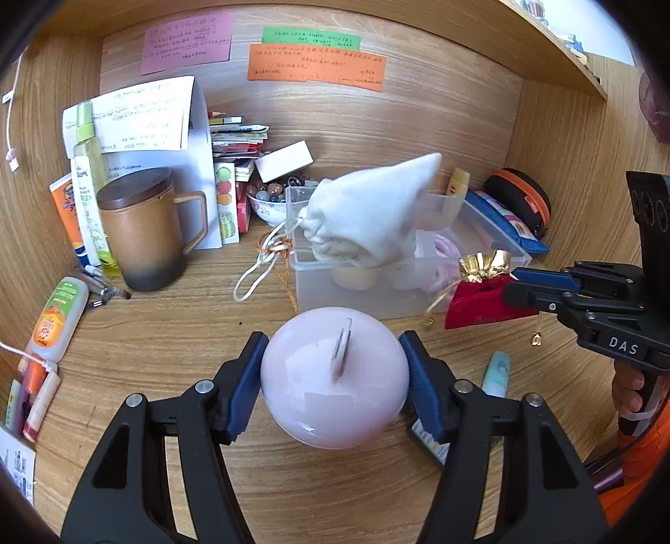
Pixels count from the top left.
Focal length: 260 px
(1) camera to the round pink jar near (335,377) longer than camera to the brown mug near (143,234)? (Y/N)
Solution: N.
(2) How far apart are the spot at (480,214) and the spot at (395,197) in real space, point to point? A rough figure will do. Spell it out.
Solution: Two hundred thirty-two millimetres.
(3) What's the distance to the pouch near (482,297) from the camera position? A rough figure will do. Spell it out.
Solution: One hundred sixty millimetres.
(4) Distance of the spot at (480,214) from the lens? A rough figure will do. Spell it out.
Solution: Three hundred three millimetres.
(5) Depth to the spot at (387,129), please. A rough figure will do. Spell it out.
Solution: Three hundred seventy-nine millimetres.
(6) Depth of the spot at (149,301) from the viewer? A rough figure will do. Spell it out.
Solution: Two hundred twenty-one millimetres.
(7) Which has the larger distance to the camera, the spot at (503,225) or the spot at (238,129)?
Solution: The spot at (503,225).
(8) What's the spatial distance between the pouch near (482,297) and the brown mug near (143,234)? A rough figure will do. Spell it out.
Solution: Two hundred ninety-three millimetres.
